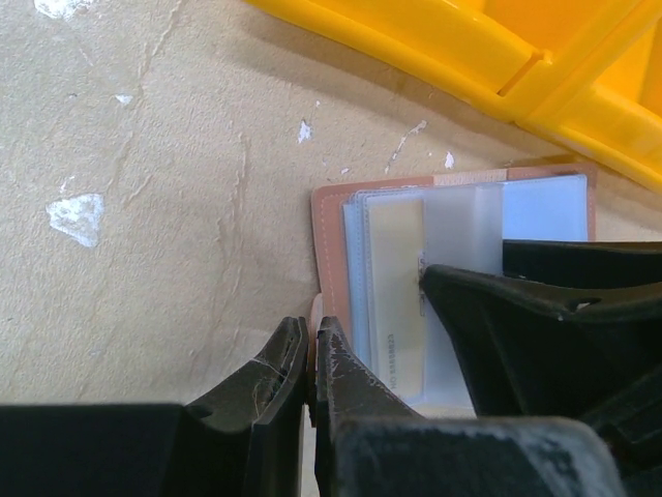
Input: Which is closer to where the photo was taken from, pixel [263, 36] or pixel [535, 265]? Answer in a sentence.
Output: Between pixel [263, 36] and pixel [535, 265], the lens is nearest to pixel [263, 36].
Input: From the camera, how far is pixel [10, 58]? Answer in centimetres. No need to be exact. Answer in a sentence.
Output: The camera depth at pixel [10, 58] is 13 cm.
Input: Which one is deeper in the image, pixel [127, 239] or pixel [373, 188]? Answer in a sentence.
Output: Looking at pixel [373, 188] and pixel [127, 239], the one further back is pixel [373, 188].
Input: Is pixel [551, 49] more than 20 cm from where the picture was taken? Write 1 for yes and 0 for no.
Output: 0
